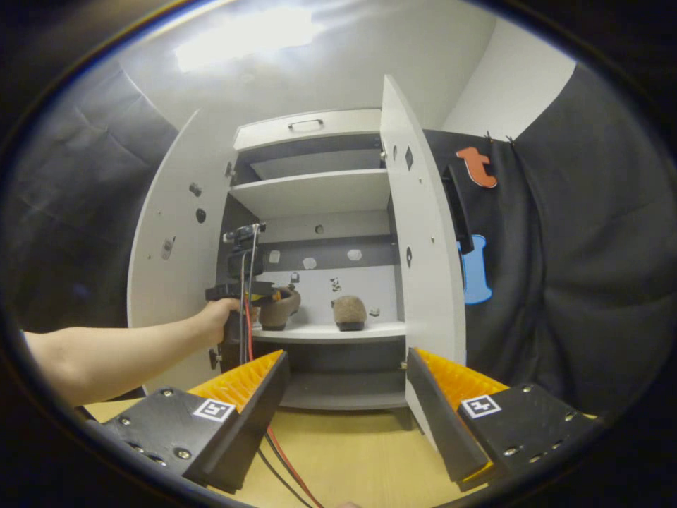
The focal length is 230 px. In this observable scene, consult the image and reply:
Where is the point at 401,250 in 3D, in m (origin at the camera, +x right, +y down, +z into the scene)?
(0.136, -0.010, 0.473)

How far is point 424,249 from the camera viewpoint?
1.010ft

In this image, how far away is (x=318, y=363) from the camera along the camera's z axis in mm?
660

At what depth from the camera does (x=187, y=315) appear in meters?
0.40

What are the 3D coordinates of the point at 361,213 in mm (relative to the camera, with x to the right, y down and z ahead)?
(86, -174, 838)

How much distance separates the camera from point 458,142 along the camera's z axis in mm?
922

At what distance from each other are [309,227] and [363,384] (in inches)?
24.97

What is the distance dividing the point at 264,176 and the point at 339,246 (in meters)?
0.45

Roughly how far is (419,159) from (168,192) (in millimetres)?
468

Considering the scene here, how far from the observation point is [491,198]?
841 mm

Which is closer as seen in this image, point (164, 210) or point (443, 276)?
point (443, 276)

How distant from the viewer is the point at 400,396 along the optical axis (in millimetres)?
401

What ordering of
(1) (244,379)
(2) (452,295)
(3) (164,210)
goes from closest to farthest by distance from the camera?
(1) (244,379) < (2) (452,295) < (3) (164,210)

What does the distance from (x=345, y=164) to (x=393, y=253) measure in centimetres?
41.7

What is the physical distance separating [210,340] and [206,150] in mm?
520

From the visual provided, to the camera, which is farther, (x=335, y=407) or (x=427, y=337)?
(x=335, y=407)

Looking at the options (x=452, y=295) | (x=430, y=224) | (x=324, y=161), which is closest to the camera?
(x=452, y=295)

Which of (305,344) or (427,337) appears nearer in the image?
(427,337)

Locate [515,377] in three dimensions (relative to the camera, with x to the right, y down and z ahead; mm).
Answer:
(841, 668, 669)

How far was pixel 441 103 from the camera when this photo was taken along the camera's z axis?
61.75 inches

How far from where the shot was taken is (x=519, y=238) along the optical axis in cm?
77.8

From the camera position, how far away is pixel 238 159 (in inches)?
25.64

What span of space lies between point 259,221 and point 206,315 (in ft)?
2.00
